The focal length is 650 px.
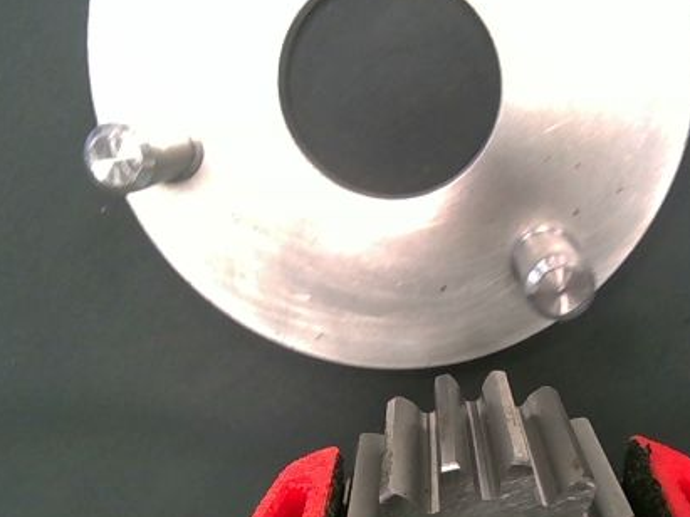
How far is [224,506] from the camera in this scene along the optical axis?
187mm

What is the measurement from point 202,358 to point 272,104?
6.9 centimetres

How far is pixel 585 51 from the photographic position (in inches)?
5.51

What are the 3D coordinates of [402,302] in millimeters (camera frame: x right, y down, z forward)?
(14, 11, 160)

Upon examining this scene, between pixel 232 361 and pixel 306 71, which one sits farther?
pixel 232 361

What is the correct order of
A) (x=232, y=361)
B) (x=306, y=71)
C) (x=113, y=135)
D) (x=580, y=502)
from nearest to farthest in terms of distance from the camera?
1. (x=580, y=502)
2. (x=113, y=135)
3. (x=306, y=71)
4. (x=232, y=361)

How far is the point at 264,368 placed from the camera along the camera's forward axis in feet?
0.574

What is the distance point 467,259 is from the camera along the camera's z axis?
15.5 cm

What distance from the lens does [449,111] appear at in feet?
0.499

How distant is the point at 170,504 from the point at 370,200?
0.352ft

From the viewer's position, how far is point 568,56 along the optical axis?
0.462 ft

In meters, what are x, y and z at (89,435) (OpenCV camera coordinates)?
(-0.071, 0.050, 0.187)

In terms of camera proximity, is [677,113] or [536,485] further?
[677,113]

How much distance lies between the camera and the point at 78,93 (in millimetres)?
164

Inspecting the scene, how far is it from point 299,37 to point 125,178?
0.170 feet

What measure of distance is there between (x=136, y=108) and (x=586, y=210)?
10.7 centimetres

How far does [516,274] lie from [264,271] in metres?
0.062

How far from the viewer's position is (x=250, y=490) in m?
0.184

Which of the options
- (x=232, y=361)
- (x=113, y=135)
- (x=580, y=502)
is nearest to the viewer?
(x=580, y=502)

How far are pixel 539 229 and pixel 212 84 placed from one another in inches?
3.24

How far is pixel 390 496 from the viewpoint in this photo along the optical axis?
0.076 meters

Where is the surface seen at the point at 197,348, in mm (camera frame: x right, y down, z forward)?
(-39, 24, 176)
